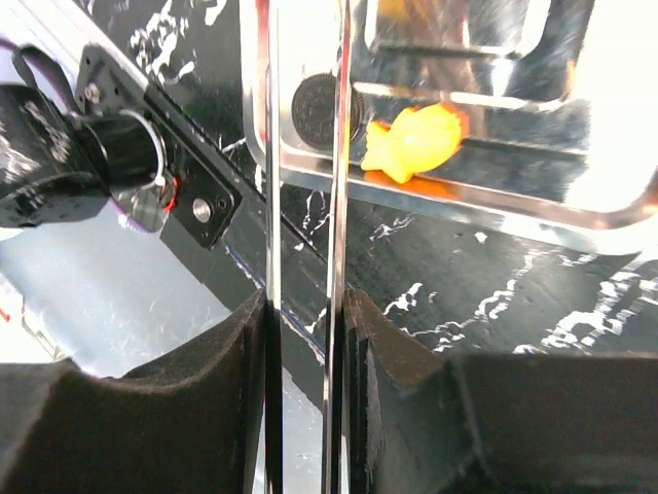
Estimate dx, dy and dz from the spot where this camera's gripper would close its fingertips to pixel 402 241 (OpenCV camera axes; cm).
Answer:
(5.6, -2.3, 11.8)

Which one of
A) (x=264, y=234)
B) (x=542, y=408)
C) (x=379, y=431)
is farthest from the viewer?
(x=264, y=234)

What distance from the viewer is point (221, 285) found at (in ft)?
1.235

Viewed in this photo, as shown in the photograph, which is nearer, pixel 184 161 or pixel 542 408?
pixel 542 408

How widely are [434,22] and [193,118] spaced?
19.7cm

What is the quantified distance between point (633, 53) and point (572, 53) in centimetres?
2.4

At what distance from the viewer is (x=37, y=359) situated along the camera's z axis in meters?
0.716

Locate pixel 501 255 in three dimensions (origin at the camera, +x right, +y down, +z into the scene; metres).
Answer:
(0.101, 0.003, 0.238)

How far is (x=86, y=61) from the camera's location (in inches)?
14.02

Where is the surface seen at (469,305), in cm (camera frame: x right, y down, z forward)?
(9.0, 3.5, 25.9)

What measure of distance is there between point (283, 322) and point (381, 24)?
9.36 inches

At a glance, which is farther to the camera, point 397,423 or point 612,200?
point 612,200

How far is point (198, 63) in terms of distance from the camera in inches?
11.76

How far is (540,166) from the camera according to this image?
0.692 feet

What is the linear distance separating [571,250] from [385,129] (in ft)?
0.406

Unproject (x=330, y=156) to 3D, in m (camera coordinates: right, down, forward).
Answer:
(0.001, -0.062, 0.269)

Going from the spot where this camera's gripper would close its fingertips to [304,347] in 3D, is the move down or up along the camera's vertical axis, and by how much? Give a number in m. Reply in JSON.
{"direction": "down", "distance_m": 0.066}

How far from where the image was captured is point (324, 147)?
26.3cm

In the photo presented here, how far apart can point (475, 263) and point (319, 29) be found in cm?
17.1

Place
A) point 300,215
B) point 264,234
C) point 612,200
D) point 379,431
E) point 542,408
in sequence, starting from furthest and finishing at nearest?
point 264,234, point 300,215, point 612,200, point 379,431, point 542,408

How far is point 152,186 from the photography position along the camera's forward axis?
35.5cm

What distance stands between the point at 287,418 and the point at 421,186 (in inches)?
10.78

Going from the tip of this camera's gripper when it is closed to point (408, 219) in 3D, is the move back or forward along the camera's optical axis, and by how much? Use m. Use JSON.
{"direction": "forward", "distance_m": 0.110}

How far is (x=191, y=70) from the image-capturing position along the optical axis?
0.305m

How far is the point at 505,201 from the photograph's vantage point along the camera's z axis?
8.80 inches

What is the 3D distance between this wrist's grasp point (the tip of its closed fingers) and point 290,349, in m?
0.223
